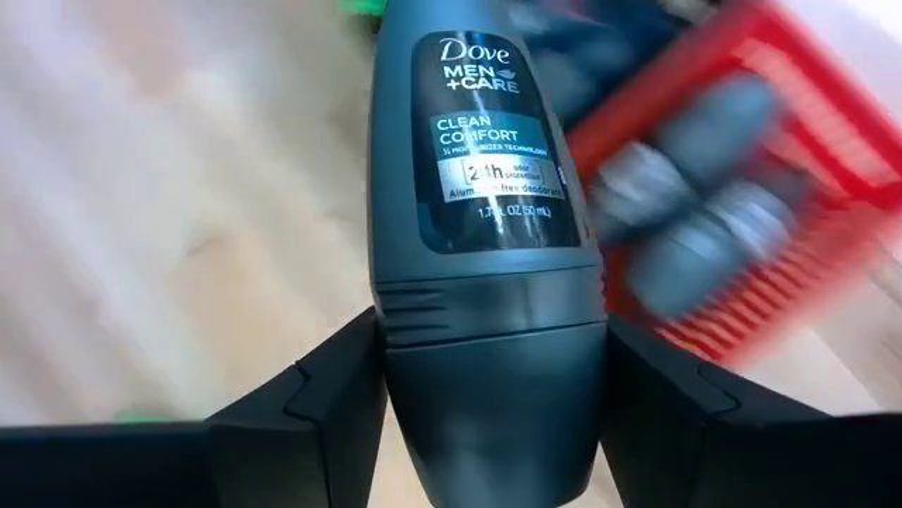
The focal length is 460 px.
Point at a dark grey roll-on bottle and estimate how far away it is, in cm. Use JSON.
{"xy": [486, 260], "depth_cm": 7.7}
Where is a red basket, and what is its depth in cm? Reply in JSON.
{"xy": [837, 140], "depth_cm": 21.3}
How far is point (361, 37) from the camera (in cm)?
27.6
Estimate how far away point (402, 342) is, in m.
0.080
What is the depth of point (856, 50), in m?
0.248
